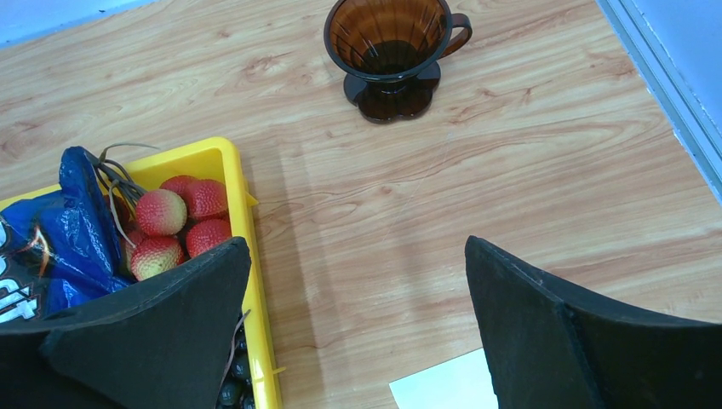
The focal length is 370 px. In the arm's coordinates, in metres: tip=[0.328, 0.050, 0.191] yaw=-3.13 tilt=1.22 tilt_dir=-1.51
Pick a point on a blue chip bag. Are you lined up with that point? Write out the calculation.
Blue chip bag: at (61, 257)
Where the gripper would land if lowered straight down: (381, 292)
Offset right in the picture ≈ -0.238 m
Offset up in the picture ≈ 0.021 m
Picture right, in the arm's axes = (cos(yaw), sin(yaw)) = (cos(-3.13), sin(-3.13)) = (-1.000, -0.012)
Picture up, in the arm's axes = (-sin(yaw), cos(yaw)) = (0.012, -1.000)
Move = offset right × picture right + offset up × picture up = -0.238 × (-1.000, -0.012) + 0.021 × (0.012, -1.000) = (0.238, -0.018) m
Target = tip + move = (0.328, 0.050) + (0.238, -0.018) = (0.566, 0.032) m
Distance to move = √(0.238² + (-0.018)²) = 0.239 m
Lined up (within 0.02 m)? 0.239 ≥ 0.02, so no
